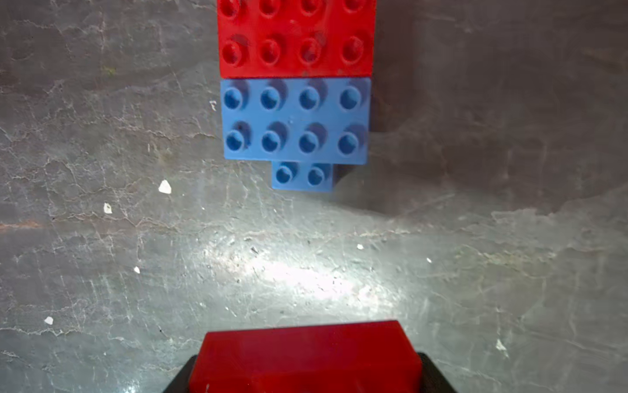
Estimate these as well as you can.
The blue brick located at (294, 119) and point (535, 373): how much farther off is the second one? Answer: Approximately 4.3 centimeters
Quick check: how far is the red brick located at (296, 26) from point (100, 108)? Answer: Approximately 14.3 centimeters
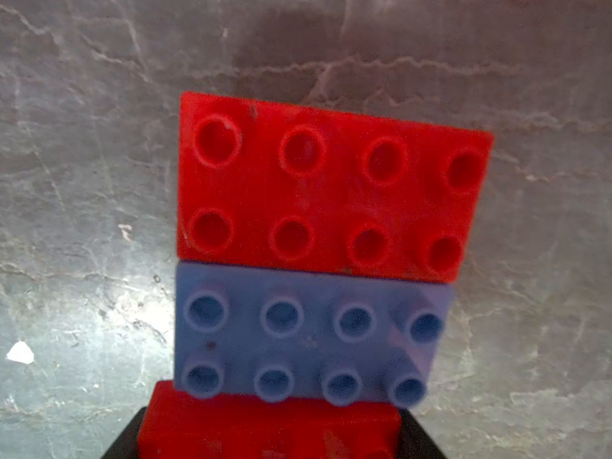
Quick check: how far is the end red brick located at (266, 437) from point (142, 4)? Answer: Approximately 10.9 centimeters
